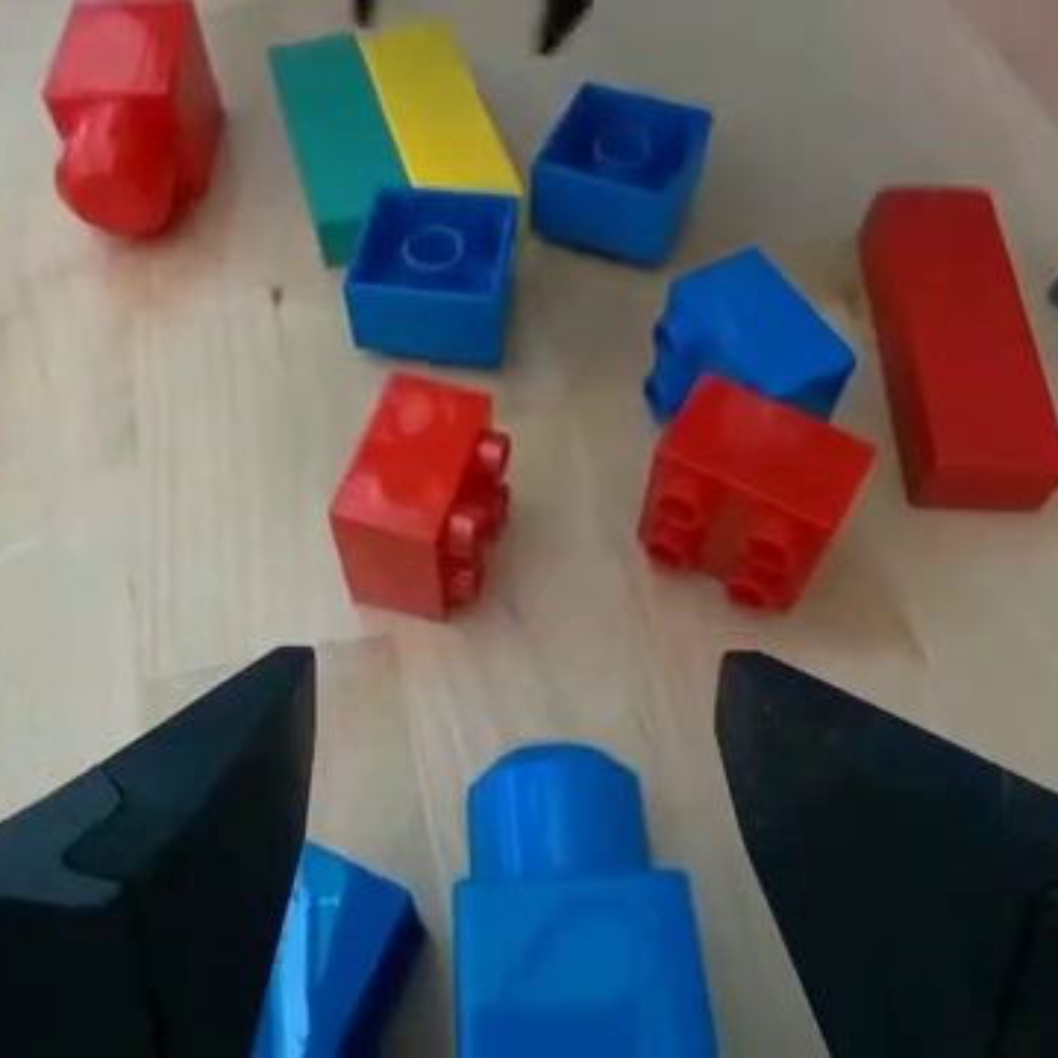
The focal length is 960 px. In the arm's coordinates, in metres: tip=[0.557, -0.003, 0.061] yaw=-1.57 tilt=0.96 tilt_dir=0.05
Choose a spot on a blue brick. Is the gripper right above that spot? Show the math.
Blue brick: pixel (568, 900)
Spot straight below the gripper: (525, 796)
Offset right in the picture ≈ 0.005 m
Offset up in the picture ≈ -0.015 m
Picture right, in the arm's axes = (cos(yaw), sin(yaw)) = (cos(-1.57), sin(-1.57)) = (0.001, -1.000)
Picture up, in the arm's axes = (-sin(yaw), cos(yaw)) = (1.000, 0.001)
Move = offset right · picture right + offset up · picture up = 0.005 · (0.001, -1.000) + (-0.015) · (1.000, 0.001) = (-0.015, -0.005) m
New position = tip + move = (0.557, -0.003) + (-0.015, -0.005) = (0.542, -0.008) m
Distance to move = √((-0.015)² + (-0.005)²) = 0.016 m
Lined up (within 0.02 m)? 0.016 < 0.02, so yes
